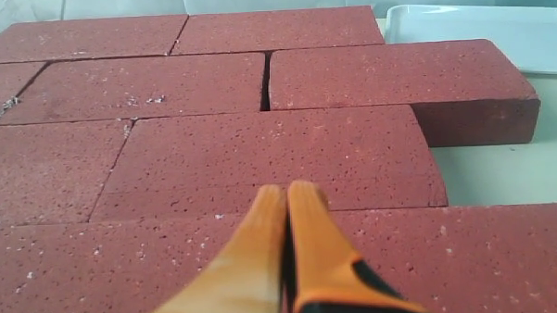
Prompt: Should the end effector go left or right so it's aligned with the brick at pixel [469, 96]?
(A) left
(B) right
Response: (B)

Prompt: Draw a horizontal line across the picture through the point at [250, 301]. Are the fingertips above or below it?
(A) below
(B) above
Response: (B)

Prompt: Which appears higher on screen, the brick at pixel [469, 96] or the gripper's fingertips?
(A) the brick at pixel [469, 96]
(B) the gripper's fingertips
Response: (A)

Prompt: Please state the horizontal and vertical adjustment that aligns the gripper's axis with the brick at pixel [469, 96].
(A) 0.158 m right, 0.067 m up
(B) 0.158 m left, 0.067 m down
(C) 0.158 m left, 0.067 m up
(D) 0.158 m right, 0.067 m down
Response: (D)

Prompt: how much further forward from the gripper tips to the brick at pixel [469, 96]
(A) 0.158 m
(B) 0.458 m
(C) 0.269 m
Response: (C)

